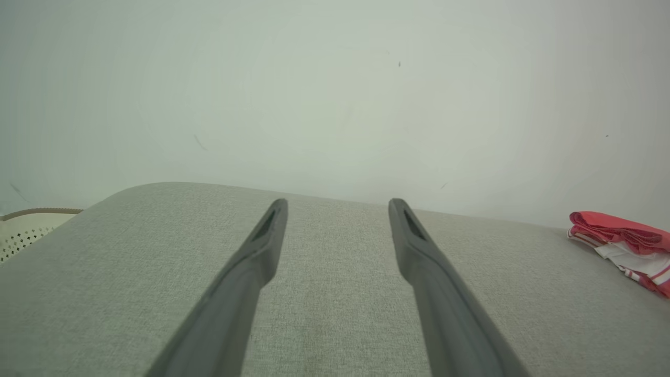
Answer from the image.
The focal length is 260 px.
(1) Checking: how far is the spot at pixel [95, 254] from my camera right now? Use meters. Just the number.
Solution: 0.240
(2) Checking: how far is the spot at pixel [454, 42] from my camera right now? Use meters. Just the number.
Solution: 0.485
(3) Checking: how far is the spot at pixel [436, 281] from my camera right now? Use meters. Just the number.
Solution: 0.067
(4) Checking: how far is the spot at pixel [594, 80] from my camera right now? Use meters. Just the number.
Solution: 0.524
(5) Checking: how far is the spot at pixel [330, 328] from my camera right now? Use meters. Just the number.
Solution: 0.202
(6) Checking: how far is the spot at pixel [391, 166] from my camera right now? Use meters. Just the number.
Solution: 0.570
